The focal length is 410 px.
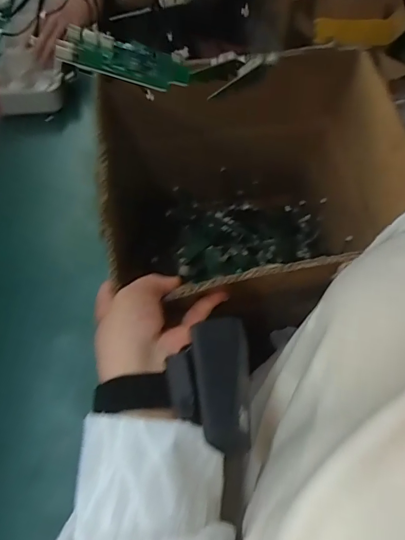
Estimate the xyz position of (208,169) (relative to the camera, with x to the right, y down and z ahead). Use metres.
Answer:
(0.010, -0.160, 0.634)

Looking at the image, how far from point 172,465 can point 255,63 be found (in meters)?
0.275

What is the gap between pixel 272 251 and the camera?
59.9 cm

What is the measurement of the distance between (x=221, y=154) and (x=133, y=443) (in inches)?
18.62

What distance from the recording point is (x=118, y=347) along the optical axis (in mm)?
273

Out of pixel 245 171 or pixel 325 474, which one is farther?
pixel 245 171

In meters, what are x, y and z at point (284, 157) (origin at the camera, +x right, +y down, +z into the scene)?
(0.127, -0.175, 0.614)

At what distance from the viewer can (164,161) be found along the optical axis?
616 mm

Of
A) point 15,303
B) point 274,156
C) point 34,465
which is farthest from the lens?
point 274,156

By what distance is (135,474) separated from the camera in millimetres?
222

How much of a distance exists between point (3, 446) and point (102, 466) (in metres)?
0.188

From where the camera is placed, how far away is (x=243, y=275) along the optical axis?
35.1 centimetres

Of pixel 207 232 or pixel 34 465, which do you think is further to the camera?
pixel 207 232

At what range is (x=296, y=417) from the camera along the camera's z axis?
0.832ft

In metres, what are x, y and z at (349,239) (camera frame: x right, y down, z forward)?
(0.197, -0.043, 0.548)

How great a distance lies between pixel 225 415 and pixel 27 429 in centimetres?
23.9

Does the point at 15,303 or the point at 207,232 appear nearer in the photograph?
the point at 15,303

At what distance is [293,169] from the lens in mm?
633

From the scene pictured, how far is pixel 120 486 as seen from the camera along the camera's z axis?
223 millimetres

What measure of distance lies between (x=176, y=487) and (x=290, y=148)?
0.501 meters

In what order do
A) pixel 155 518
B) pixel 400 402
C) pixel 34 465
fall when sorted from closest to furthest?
1. pixel 400 402
2. pixel 155 518
3. pixel 34 465

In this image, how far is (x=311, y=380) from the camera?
0.852ft
